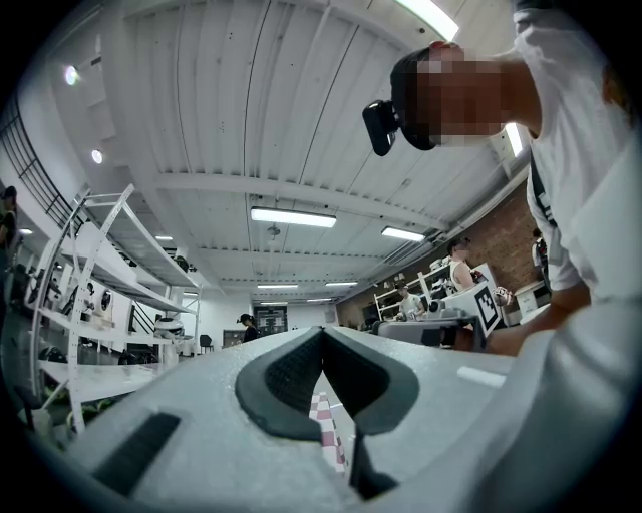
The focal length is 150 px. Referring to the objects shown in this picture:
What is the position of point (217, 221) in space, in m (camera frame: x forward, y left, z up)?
(2.281, 1.755, 0.545)

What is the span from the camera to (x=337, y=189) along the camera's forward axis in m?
2.107

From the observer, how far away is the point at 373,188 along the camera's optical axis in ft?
7.074

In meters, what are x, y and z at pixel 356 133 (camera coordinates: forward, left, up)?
(1.395, -0.407, 1.329)

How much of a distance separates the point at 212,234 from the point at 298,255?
195.0 centimetres

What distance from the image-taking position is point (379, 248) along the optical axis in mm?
4075

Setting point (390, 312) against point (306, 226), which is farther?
point (390, 312)

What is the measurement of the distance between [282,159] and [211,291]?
569.6cm

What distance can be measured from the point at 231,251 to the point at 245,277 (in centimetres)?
169.3

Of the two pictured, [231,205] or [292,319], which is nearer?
[231,205]

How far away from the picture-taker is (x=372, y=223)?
297.4cm

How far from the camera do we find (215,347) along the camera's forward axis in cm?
430.9

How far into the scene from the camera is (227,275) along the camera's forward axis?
4245mm

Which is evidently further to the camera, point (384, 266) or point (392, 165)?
point (384, 266)

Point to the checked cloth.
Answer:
[323,411]

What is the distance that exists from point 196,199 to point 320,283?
4.167 meters

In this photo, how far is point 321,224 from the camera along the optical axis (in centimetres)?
216.7

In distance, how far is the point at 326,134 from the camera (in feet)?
4.548
